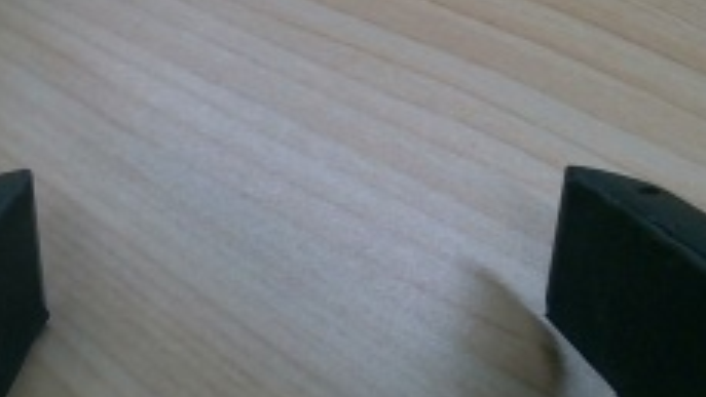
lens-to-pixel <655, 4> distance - 153 millimeters
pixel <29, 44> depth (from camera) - 119 millimeters
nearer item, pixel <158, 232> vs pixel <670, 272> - pixel <670, 272>
